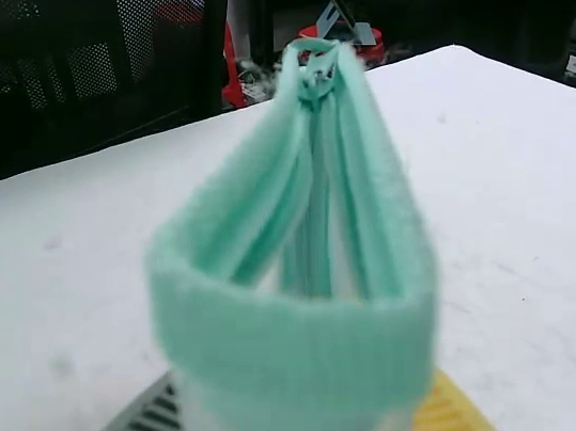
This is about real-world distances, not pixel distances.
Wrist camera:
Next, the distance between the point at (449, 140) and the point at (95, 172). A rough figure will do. Going straight from the point at (449, 140) to the point at (95, 172) covers 35 centimeters.
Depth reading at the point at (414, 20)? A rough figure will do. From where the picture was taken, the point at (414, 20) is about 153 centimeters away.
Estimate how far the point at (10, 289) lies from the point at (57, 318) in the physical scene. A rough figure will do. The point at (10, 289) lies at a distance from the point at (57, 318) of about 5 centimeters.
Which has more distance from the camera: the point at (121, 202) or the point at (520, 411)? Of the pair the point at (520, 411) and the point at (121, 202), the one farther out is the point at (121, 202).
